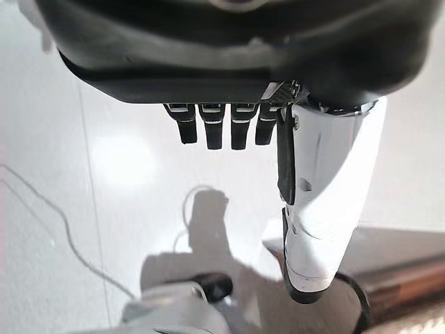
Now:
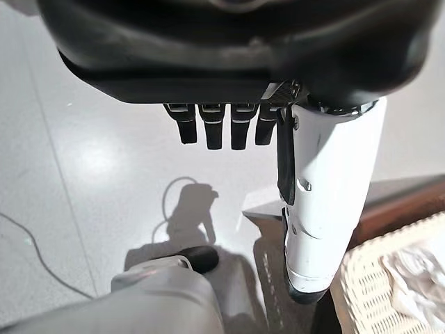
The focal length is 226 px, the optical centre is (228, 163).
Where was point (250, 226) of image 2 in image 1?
[272, 256]
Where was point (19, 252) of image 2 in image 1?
[43, 251]
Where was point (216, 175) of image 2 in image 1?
[241, 197]
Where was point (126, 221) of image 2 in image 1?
[146, 233]
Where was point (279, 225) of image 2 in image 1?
hidden
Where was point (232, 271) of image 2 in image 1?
[247, 303]
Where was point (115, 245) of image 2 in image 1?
[132, 256]
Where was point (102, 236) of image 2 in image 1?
[121, 245]
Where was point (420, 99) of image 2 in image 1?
out of view
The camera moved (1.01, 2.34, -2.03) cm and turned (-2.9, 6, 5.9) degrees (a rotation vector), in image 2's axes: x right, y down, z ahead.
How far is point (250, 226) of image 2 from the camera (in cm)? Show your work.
Match in image 1: (272, 256)
Lens distortion: small
With the camera's turn undone = (272, 256) rotated by (2.9, -6, -5.9) degrees = (256, 238)
Shift in y = 238 - 226 = 12 px
Pixels from centre = 238 - 163 = 75 px
Depth = (focal length × move down - pixels from centre × move ahead) / shift = (226 × 2.34 - 75 × (-2.03)) / 12 = (528.84 - (-152.25)) / 12 = 681.09 / 12 = 56.8 cm
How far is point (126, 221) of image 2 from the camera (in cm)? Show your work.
Match in image 1: (146, 233)
Lens distortion: small
With the camera's turn undone = (146, 233) rotated by (2.9, -6, -5.9) degrees = (127, 233)
Shift in y = 233 - 221 = 12 px
Pixels from centre = 233 - 163 = 70 px
Depth = (focal length × move down - pixels from centre × move ahead) / shift = (226 × 2.34 - 70 × (-2.03)) / 12 = (528.84 - (-142.1)) / 12 = 670.94 / 12 = 55.9 cm
